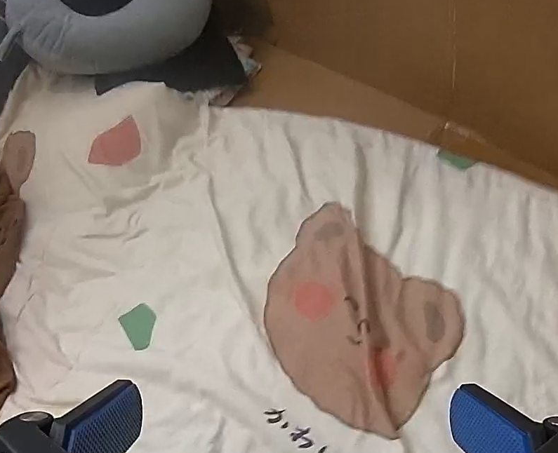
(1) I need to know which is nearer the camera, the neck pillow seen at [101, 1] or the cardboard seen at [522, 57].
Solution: the cardboard
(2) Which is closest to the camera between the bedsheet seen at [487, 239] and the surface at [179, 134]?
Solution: the bedsheet seen at [487, 239]
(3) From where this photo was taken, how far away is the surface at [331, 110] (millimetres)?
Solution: about 666 millimeters
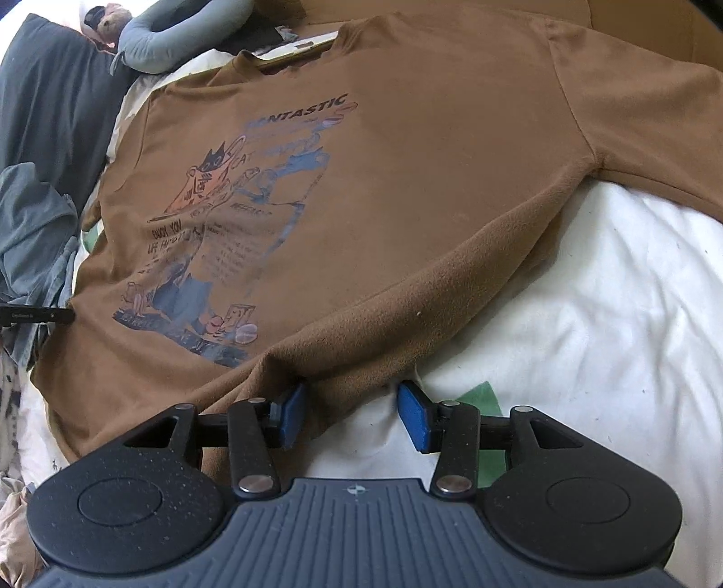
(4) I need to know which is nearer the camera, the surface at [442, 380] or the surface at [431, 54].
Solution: the surface at [442, 380]
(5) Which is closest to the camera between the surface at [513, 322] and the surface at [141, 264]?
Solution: the surface at [513, 322]
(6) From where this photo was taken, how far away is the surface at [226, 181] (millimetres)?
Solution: about 288 millimeters
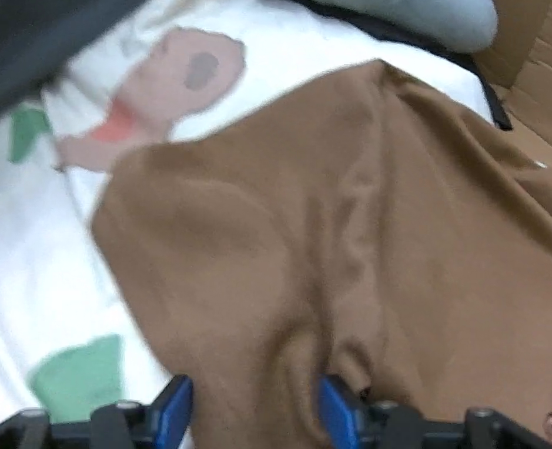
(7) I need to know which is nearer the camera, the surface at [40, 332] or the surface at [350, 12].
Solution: the surface at [40, 332]
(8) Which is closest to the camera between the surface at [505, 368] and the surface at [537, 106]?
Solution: the surface at [505, 368]
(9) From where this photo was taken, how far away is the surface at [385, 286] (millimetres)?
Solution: about 196 millimeters
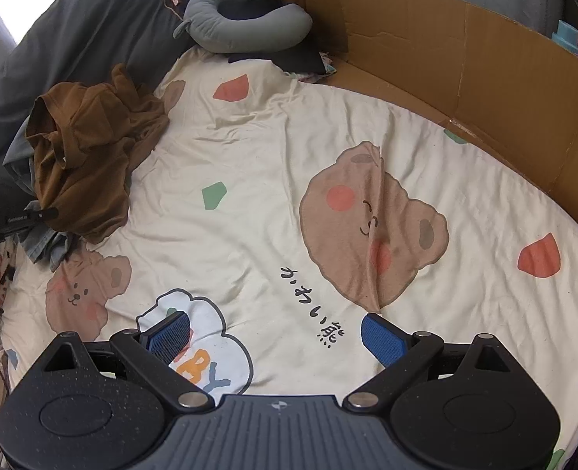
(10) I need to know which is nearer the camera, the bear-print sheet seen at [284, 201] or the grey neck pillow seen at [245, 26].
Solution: the bear-print sheet
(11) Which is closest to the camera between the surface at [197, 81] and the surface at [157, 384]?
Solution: the surface at [157, 384]
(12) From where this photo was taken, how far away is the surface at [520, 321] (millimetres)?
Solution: about 229 millimeters
